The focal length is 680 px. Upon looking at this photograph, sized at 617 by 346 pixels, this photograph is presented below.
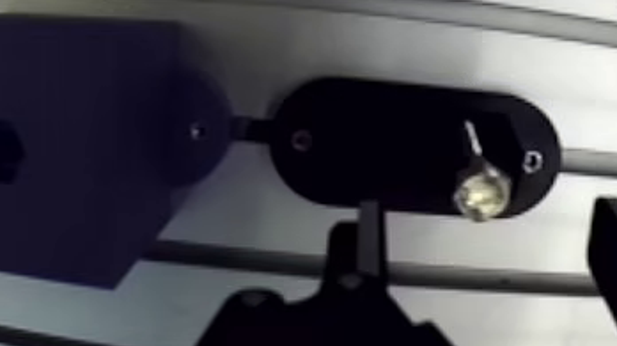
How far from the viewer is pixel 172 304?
26.5 cm

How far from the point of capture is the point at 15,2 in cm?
24.4

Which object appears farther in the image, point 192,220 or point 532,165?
point 192,220

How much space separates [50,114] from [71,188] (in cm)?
2.1

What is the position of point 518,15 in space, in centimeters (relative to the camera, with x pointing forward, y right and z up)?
(23.8, 7.7, 5.8)

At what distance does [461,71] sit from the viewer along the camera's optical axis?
0.783ft

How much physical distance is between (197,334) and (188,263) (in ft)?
0.099

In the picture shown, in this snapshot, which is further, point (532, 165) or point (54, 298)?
point (54, 298)

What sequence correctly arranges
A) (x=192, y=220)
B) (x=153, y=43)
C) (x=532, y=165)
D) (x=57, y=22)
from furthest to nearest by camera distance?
(x=192, y=220) → (x=532, y=165) → (x=153, y=43) → (x=57, y=22)

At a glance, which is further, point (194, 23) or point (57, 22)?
point (194, 23)

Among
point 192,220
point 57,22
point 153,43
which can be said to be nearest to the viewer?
point 57,22

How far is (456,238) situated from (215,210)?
0.092 meters

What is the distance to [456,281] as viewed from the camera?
261 millimetres

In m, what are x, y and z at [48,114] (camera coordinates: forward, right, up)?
(0.179, -0.072, 0.016)

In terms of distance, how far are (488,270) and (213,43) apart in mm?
136

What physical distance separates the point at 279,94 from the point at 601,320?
0.521 feet

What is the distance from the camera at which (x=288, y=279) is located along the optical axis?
0.260 metres

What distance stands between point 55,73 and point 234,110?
0.083 m

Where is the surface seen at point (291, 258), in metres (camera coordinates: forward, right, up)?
(0.263, -0.007, -0.033)

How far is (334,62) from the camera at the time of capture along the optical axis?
0.792 feet

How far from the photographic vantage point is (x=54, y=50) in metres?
0.175

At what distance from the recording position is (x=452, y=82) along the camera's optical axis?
0.240 meters

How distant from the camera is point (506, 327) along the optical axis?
0.260 m
